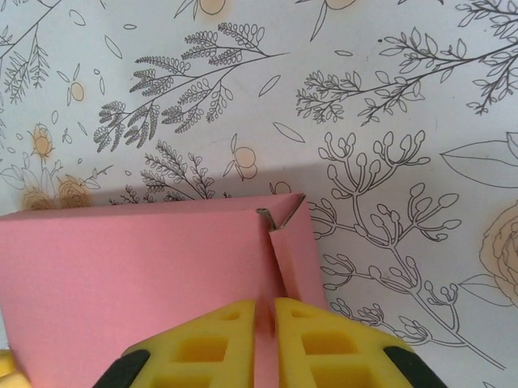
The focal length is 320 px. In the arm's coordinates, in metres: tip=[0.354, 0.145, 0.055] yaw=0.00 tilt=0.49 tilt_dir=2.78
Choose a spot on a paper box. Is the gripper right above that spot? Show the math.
Paper box: at (98, 279)
Spot straight below the gripper: (285, 286)
Offset right in the image ≈ -0.101 m
Offset up in the image ≈ -0.023 m (measured parallel to the ground, though from here the point appears above the landing spot)
Image right, in the arm's axes = (cos(yaw), sin(yaw)) = (cos(0.00), sin(0.00)) = (1.000, 0.000)
Image up, in the arm's axes = (-sin(yaw), cos(yaw)) = (0.000, 1.000)
Move = offset right × image right + offset up × image up = -0.101 × (1.000, 0.000) + (-0.023) × (0.000, 1.000) = (-0.101, -0.023) m
New position = tip + move = (0.354, 0.145) + (-0.101, -0.023) = (0.253, 0.122) m
Length of the move = √((-0.101)² + (-0.023)²) = 0.104 m
Lined up (within 0.02 m)? 0.104 ≥ 0.02, so no
